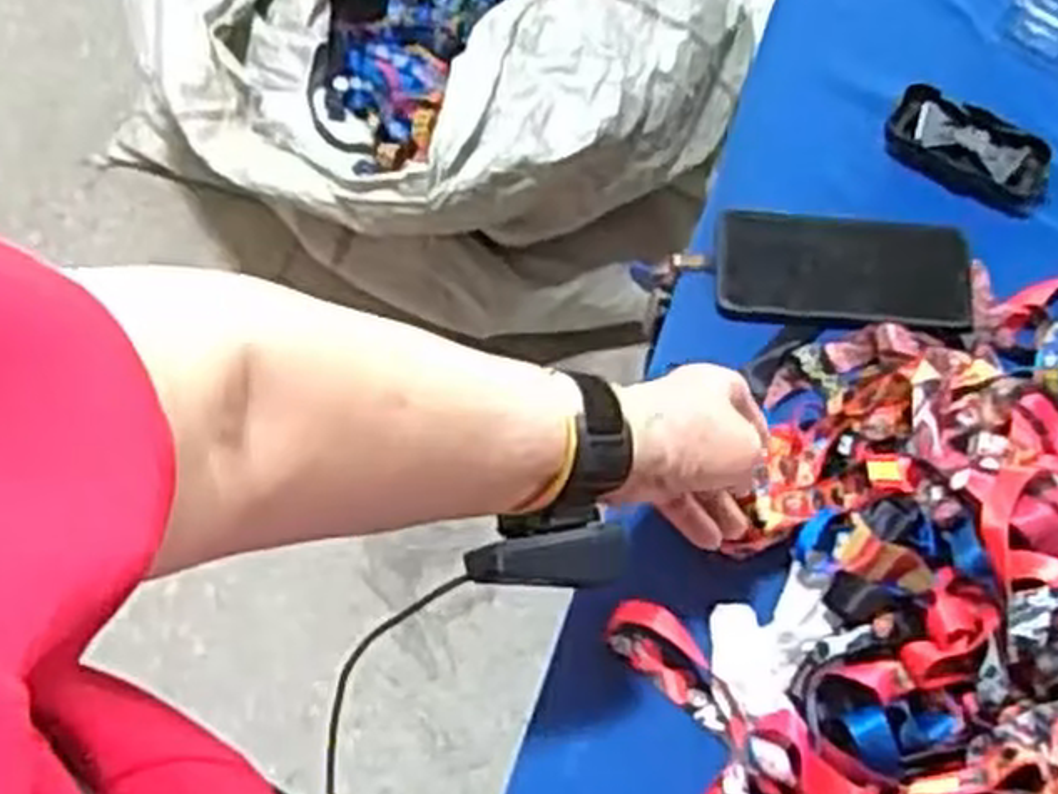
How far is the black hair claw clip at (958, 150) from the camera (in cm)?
84.9
